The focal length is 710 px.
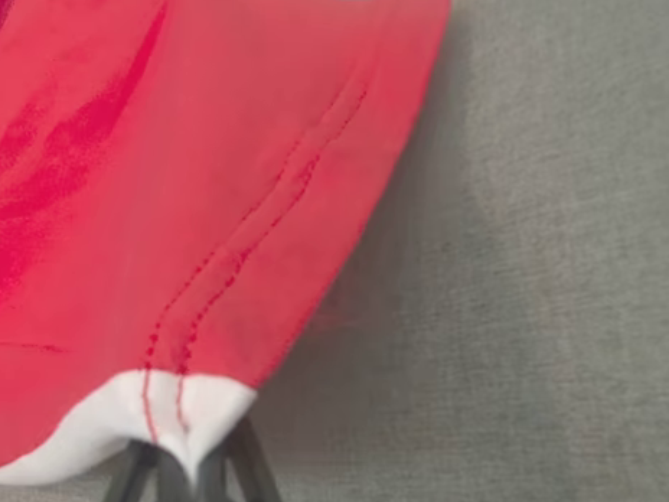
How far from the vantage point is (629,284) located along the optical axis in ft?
0.505

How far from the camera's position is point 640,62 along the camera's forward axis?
170mm

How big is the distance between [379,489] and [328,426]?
22mm

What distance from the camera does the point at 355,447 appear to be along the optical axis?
17.6 centimetres

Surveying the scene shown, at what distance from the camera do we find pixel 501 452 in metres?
0.157

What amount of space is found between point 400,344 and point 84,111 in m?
0.164

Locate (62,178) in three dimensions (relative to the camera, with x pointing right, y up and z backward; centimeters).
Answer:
(-10.7, 3.0, -27.3)

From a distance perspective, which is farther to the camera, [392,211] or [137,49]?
[137,49]

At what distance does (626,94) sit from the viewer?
16.9 cm

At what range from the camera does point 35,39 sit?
0.297 m

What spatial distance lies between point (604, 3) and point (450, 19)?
40 millimetres

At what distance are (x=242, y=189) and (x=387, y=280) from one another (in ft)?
0.147

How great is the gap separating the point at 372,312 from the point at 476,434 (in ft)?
0.136

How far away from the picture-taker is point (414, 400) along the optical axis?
0.562ft

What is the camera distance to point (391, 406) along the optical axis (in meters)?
0.174

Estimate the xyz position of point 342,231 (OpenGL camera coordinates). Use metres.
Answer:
(0.001, 0.004, -0.165)

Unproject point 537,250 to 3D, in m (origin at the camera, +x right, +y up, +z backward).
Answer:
(0.043, -0.001, -0.167)

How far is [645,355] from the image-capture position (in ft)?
0.485

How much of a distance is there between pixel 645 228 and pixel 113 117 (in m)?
0.186

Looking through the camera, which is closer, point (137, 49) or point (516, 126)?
point (516, 126)
